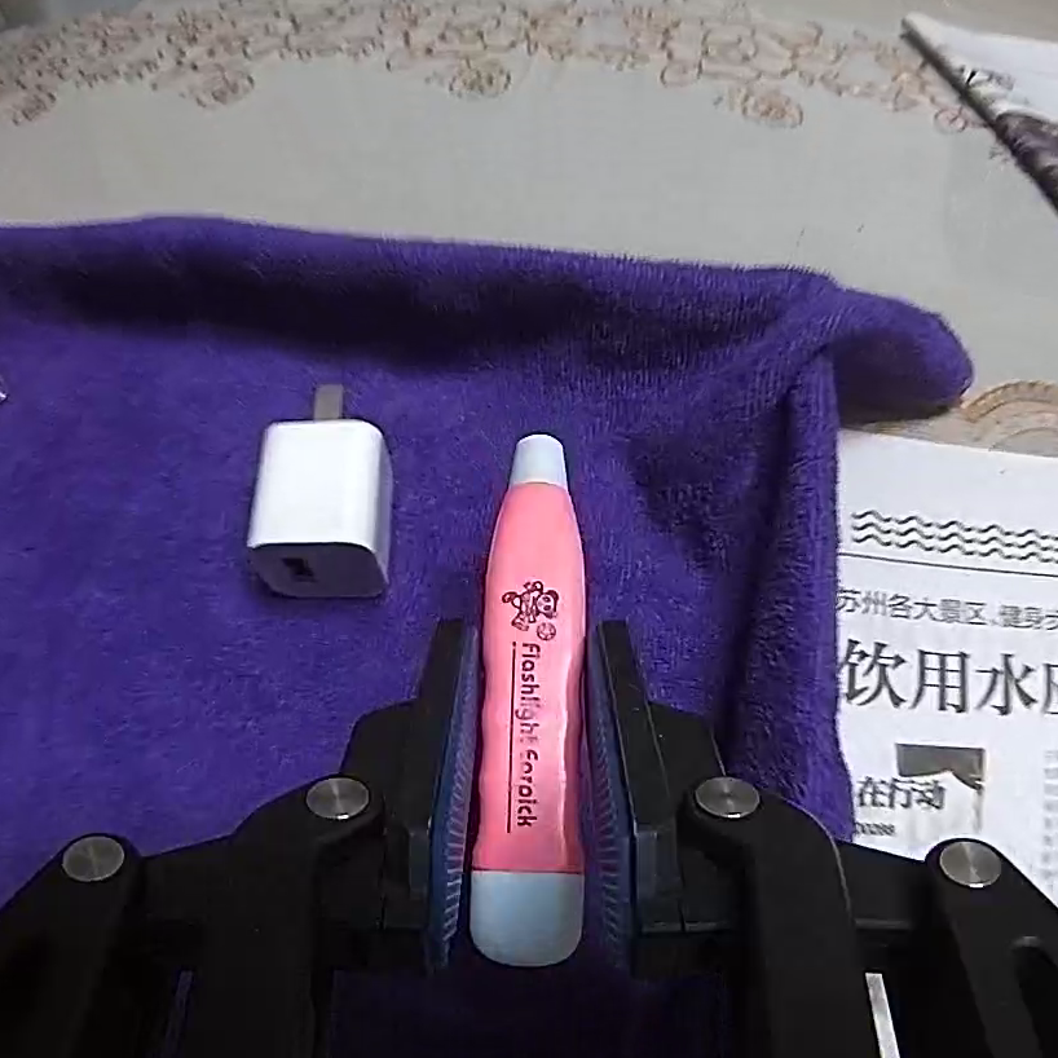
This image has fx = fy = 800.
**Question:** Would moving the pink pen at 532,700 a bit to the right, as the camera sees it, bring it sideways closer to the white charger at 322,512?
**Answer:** No

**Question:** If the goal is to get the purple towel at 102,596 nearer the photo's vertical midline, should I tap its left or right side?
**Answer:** Left

